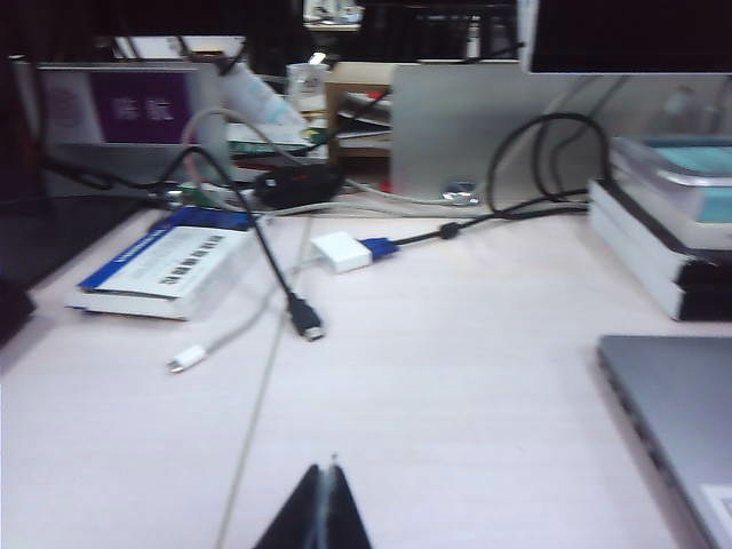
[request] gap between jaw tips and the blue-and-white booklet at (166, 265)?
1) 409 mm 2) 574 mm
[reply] 1
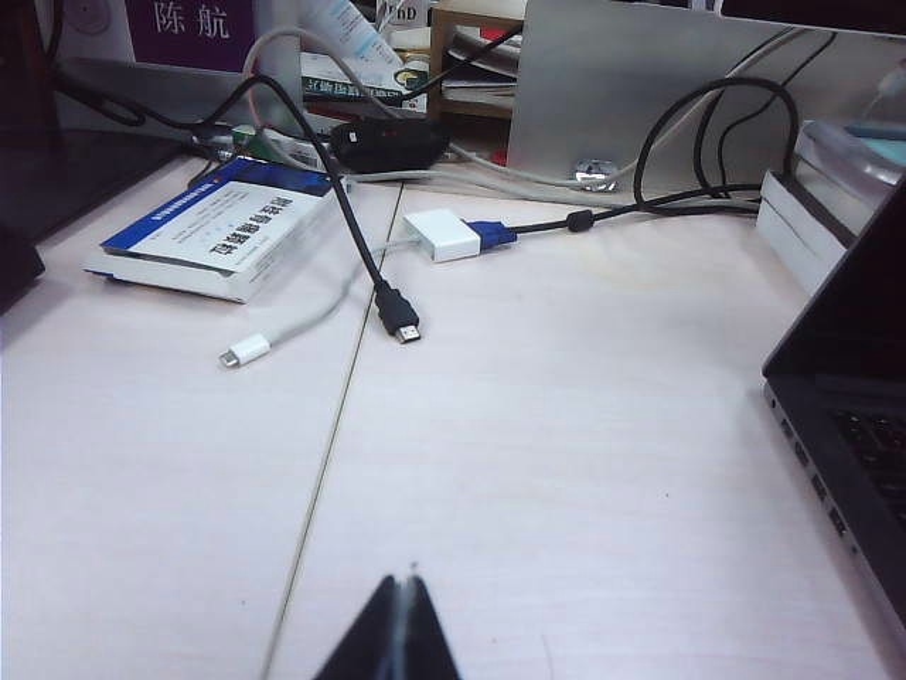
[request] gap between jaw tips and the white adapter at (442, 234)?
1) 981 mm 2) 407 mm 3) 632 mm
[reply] 2
